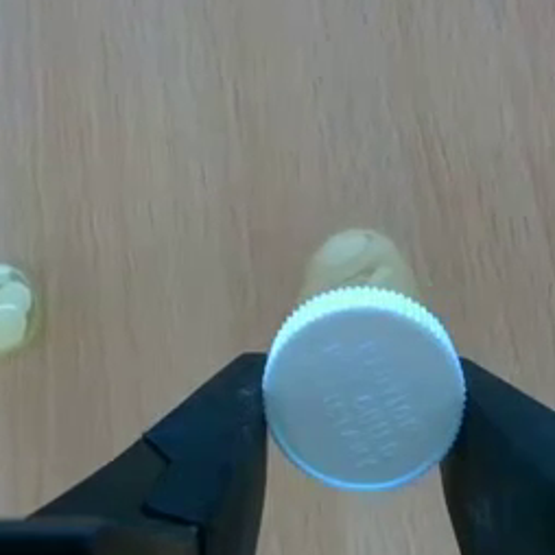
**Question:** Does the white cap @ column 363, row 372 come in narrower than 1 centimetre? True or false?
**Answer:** False.

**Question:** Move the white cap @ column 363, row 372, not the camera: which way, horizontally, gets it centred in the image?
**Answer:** Left.

